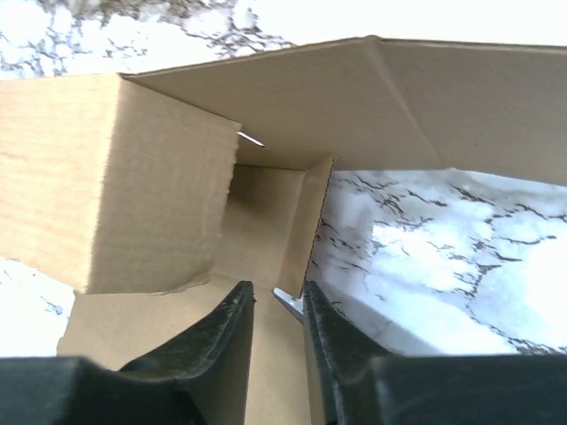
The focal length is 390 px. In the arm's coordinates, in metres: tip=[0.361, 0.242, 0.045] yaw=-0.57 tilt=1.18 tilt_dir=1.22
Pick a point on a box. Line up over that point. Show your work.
Box: at (107, 170)
Going straight down, the gripper lands at: (302, 296)
Error right in the image ≈ -0.007 m
Error up in the image ≈ 0.023 m
Image right, in the arm's axes = (cos(yaw), sin(yaw)) = (cos(-0.57), sin(-0.57)) = (0.842, -0.540)
Image up, in the arm's axes = (-sin(yaw), cos(yaw)) = (0.540, 0.842)
Move = error right × image right + error up × image up = -0.007 × (0.842, -0.540) + 0.023 × (0.540, 0.842) = (0.007, 0.023) m
Goal = tip + move = (0.361, 0.242) + (0.007, 0.023) = (0.368, 0.265) m
Distance to move = √(0.007² + 0.023²) = 0.024 m
Lined up before the move (within 0.02 m)? 0.024 ≥ 0.02, so no
